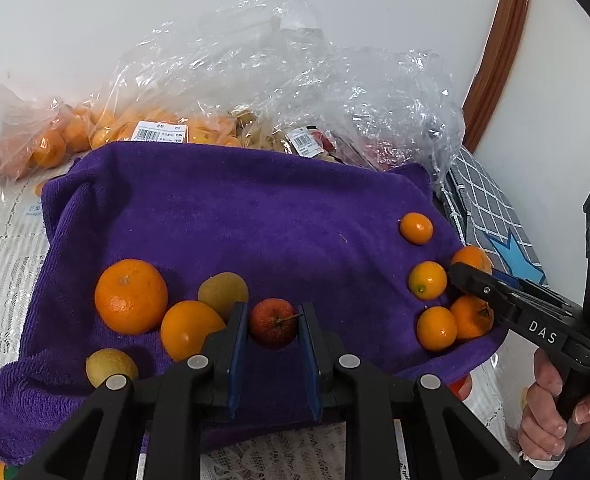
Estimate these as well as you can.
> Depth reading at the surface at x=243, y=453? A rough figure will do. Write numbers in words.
Ten centimetres.
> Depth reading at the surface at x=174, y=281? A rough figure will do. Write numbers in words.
Fifteen centimetres.
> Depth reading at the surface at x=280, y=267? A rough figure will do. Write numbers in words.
Nineteen centimetres.
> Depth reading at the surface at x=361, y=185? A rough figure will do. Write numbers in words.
Twenty-eight centimetres.
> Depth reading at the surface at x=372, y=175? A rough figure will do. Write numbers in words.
Twenty-eight centimetres.
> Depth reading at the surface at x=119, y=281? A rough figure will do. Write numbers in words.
Eleven centimetres.
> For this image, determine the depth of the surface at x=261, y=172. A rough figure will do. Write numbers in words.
Twenty-four centimetres.
